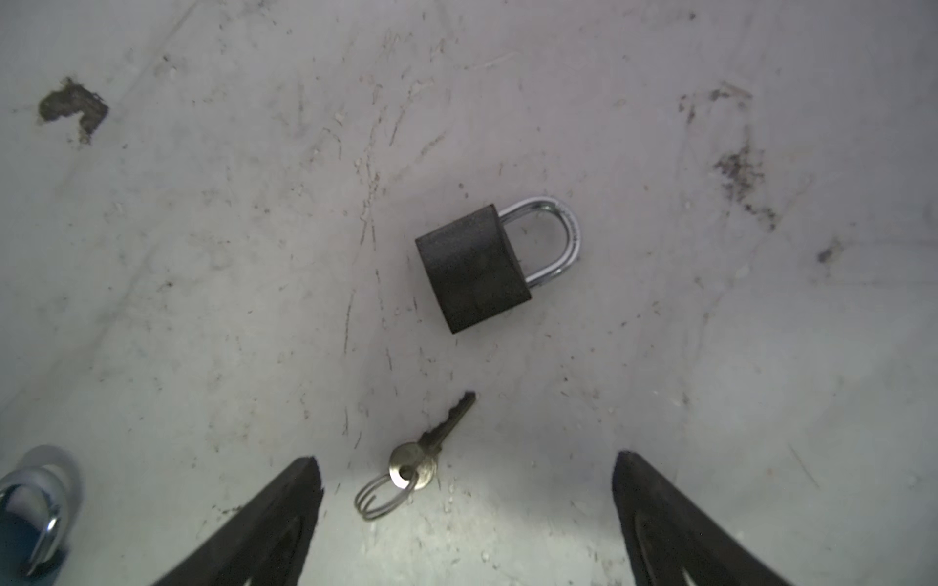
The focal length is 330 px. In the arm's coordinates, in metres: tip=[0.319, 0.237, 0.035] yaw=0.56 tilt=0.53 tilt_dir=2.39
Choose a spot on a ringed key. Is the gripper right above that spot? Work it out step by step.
Ringed key: at (431, 446)
Going straight down, the gripper lands at: (468, 441)
Gap right in the image ≈ -0.013 m
Gap up in the image ≈ -0.002 m
Image right, in the arm's axes = (cos(yaw), sin(yaw)) = (cos(0.56), sin(0.56)) = (0.847, 0.531)
Image up, in the arm's axes = (-sin(yaw), cos(yaw)) = (-0.531, 0.847)
Move = gap right × image right + gap up × image up = -0.013 × (0.847, 0.531) + (-0.002) × (-0.531, 0.847) = (-0.010, -0.009) m
Target = tip + move = (0.319, 0.237) + (-0.010, -0.009) = (0.309, 0.228) m
Distance to move = √((-0.010)² + (-0.009)²) = 0.013 m
Lined up (within 0.02 m)? 0.013 < 0.02, so yes
